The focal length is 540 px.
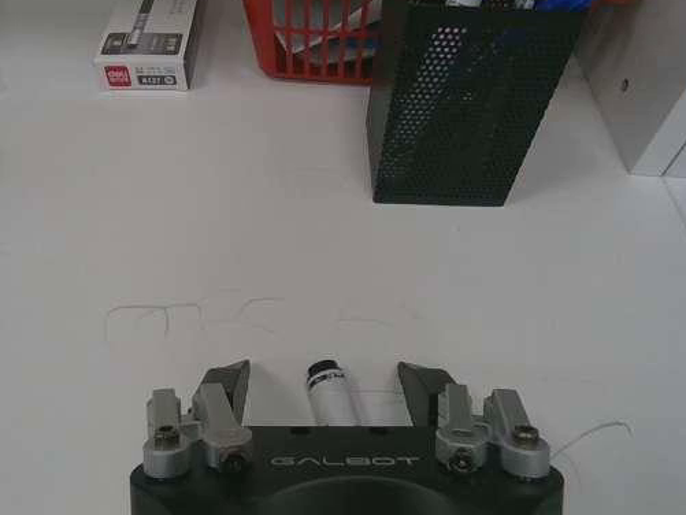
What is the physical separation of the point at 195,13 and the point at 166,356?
0.827ft

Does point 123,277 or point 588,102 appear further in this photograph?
point 588,102

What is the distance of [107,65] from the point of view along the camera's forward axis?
1.070 feet

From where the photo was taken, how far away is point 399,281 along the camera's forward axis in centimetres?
26.5

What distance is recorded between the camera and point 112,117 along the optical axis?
324 mm

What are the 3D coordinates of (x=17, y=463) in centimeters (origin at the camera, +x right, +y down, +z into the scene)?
(-12.6, 8.0, 19.8)

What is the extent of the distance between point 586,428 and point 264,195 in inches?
7.41

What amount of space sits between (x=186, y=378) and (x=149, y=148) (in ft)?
0.495

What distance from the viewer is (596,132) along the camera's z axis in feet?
1.136

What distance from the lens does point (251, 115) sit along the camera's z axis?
33.3cm

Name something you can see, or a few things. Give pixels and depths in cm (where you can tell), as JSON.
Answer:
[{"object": "black-capped marker pen", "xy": [330, 392], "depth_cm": 21.1}, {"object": "black mesh pen holder", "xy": [462, 77]}, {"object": "red basket", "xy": [311, 8], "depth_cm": 30.9}]

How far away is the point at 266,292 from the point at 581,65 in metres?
0.287

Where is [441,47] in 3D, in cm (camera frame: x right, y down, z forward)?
(4.0, -8.7, 22.5)

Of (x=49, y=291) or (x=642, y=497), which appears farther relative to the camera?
(x=49, y=291)

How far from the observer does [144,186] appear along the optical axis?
0.953ft

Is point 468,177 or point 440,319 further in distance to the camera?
point 468,177

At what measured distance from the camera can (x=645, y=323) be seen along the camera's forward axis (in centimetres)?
26.1

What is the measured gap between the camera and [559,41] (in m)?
0.223
